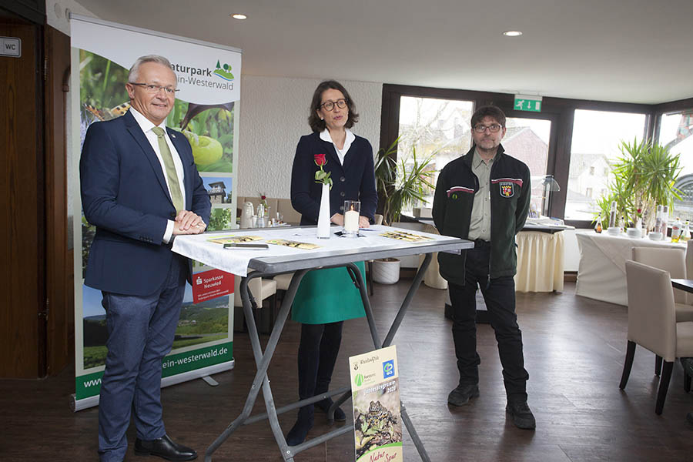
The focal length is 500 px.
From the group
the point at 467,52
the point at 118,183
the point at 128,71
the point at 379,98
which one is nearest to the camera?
the point at 118,183

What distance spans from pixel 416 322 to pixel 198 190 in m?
2.94

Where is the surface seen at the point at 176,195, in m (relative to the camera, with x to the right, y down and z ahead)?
(-0.69, -0.15, 2.02)

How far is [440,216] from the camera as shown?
297 cm

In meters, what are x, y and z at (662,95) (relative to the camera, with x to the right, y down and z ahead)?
(4.06, -1.74, 6.37)

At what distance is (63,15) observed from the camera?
3.28 m

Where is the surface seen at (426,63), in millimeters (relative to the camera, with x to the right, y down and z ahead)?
(857, -1784, 5285)

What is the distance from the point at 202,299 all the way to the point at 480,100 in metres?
5.15

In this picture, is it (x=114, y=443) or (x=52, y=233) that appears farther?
(x=52, y=233)

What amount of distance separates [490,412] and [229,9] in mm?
3365

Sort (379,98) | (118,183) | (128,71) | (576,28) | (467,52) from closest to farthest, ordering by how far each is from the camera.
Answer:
(118,183) → (128,71) → (576,28) → (467,52) → (379,98)

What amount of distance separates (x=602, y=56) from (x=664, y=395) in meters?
3.15

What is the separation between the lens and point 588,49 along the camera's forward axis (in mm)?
4387

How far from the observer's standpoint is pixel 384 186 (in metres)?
6.34

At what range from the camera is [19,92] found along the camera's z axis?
2.83 m

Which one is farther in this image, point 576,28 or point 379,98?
point 379,98

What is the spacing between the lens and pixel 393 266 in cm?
626

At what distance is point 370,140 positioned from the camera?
6598 millimetres

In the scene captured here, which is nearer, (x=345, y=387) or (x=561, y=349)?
(x=345, y=387)

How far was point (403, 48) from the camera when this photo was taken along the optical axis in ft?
15.3

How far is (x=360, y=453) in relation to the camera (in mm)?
1766

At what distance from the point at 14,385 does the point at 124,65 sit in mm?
1966

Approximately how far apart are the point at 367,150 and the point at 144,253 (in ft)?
3.73
